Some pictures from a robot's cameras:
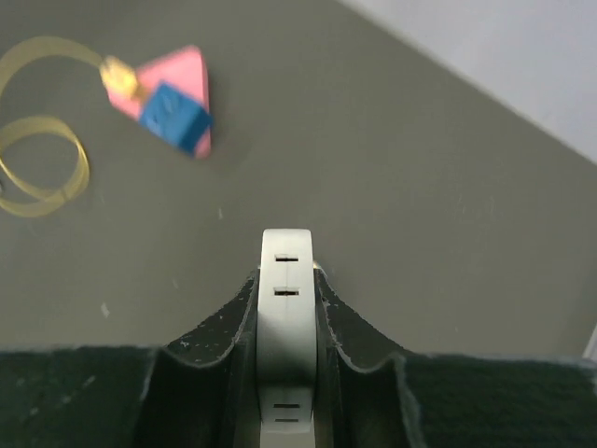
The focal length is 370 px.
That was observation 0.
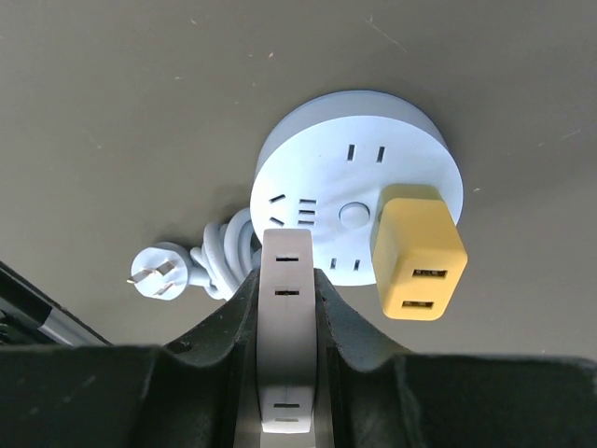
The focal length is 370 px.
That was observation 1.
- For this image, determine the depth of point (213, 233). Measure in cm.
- 19.9 cm
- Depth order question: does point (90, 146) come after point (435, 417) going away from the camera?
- yes
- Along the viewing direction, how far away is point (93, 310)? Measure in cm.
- 30.6 cm
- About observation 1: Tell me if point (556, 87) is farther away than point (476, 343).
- no
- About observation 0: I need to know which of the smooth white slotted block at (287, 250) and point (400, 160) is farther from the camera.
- point (400, 160)
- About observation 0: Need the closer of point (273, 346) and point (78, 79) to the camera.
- point (273, 346)
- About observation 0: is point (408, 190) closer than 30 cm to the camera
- no
